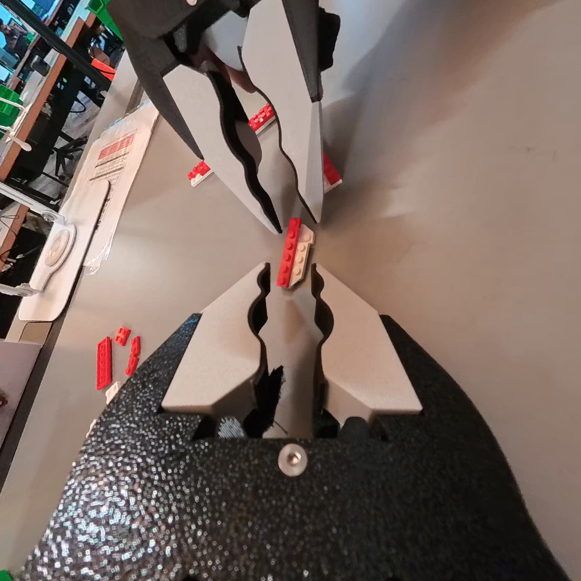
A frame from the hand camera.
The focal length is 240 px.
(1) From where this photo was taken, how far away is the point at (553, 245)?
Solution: The camera is 4.2 in from the point at (553, 245).
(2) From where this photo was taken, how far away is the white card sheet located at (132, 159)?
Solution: The camera is 14.3 in from the white card sheet located at (132, 159).
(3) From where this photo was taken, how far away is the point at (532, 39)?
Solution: The camera is 5.4 in from the point at (532, 39).
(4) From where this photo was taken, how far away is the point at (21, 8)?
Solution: The camera is 17.6 in from the point at (21, 8).
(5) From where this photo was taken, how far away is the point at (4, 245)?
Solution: The camera is 44.2 in from the point at (4, 245).
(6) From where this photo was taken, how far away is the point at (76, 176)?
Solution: The camera is 19.0 in from the point at (76, 176).
